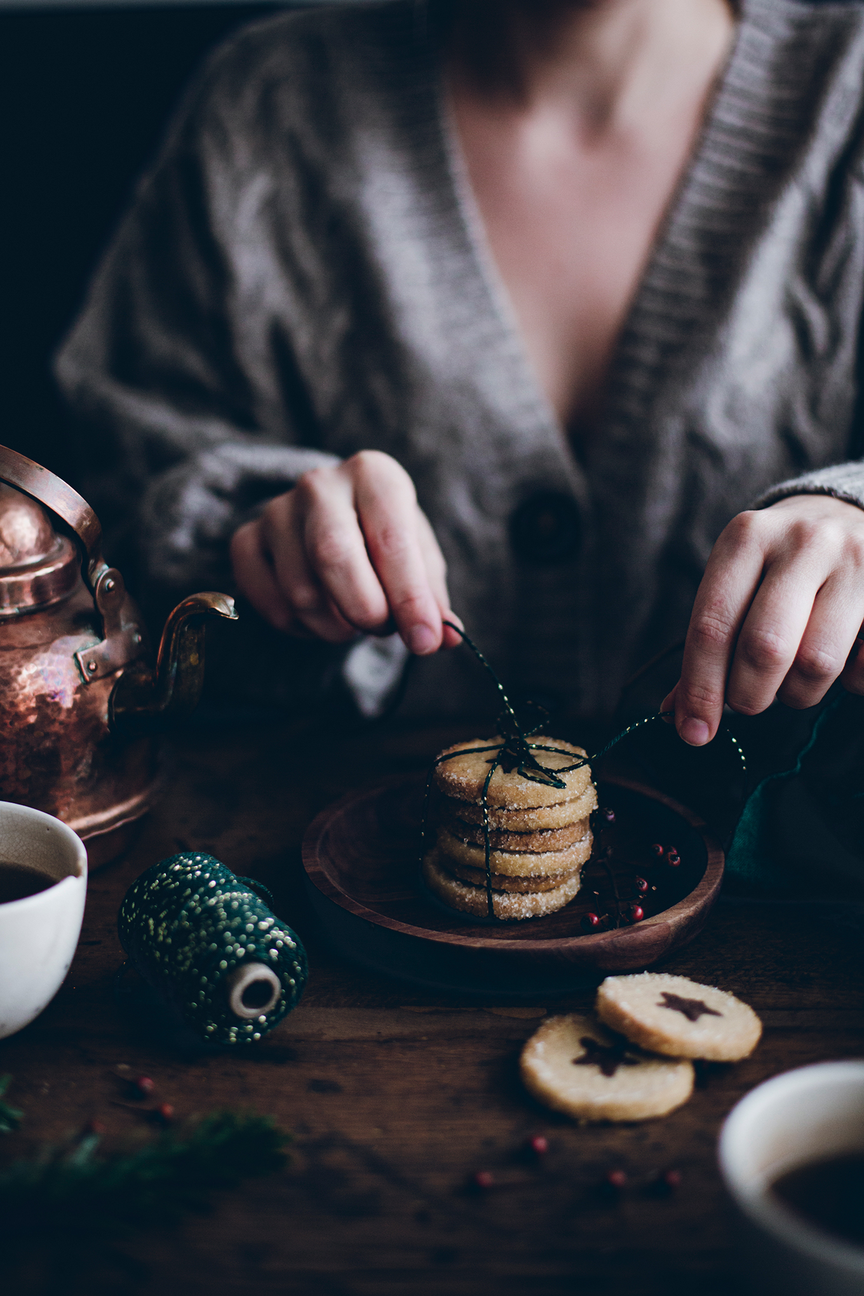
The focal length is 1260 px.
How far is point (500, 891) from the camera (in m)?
0.492
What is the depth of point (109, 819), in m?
0.515
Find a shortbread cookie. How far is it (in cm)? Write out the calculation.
Pixel: (600, 1073)
Edges: (522, 1053), (688, 1096)
Apparent size = √((688 - 522)² + (1096 - 1053)²) = 171 px
Actual size ≈ 5.6 cm
Depth = focal length · actual size / apparent size = 1260 · 5.6 / 171 = 41.3 cm
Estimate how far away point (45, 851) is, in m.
0.448
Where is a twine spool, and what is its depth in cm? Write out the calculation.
Pixel: (211, 949)
Edges: (141, 873), (279, 1020)
Apparent size = √((279 - 141)² + (1020 - 873)²) = 202 px
Actual size ≈ 6.7 cm
Depth = focal length · actual size / apparent size = 1260 · 6.7 / 202 = 41.8 cm
